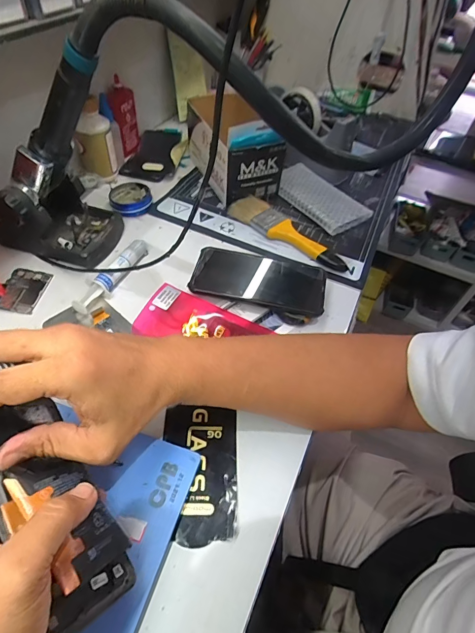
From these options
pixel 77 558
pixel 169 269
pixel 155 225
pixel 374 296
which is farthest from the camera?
pixel 374 296

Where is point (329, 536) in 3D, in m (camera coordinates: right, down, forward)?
(0.121, 0.291, 0.479)

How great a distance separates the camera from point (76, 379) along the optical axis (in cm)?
22.6

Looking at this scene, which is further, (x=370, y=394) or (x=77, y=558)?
(x=370, y=394)

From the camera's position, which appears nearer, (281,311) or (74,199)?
(281,311)

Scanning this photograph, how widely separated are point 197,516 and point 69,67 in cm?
41.3

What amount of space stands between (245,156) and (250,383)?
36.8 centimetres

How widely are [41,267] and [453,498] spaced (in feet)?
1.998

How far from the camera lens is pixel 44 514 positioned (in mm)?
196

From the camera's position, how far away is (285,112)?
29.4 cm

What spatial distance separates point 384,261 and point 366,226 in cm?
86.8

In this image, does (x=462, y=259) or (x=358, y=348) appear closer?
(x=358, y=348)

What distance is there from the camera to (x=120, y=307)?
1.453 feet

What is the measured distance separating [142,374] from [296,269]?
26.9 centimetres

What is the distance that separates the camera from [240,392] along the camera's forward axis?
30.3 centimetres

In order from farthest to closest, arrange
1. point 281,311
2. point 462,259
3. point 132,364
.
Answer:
point 462,259
point 281,311
point 132,364

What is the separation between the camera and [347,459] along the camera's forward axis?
0.524 metres

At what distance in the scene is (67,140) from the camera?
1.296ft

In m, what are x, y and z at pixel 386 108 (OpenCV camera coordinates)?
(0.348, -0.489, 0.850)

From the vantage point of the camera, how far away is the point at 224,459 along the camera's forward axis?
1.097 feet

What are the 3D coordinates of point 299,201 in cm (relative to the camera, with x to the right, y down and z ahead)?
(10.2, -18.8, 59.4)

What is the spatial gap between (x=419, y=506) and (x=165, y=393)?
0.389 metres

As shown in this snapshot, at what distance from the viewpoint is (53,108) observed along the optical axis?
1.182 feet
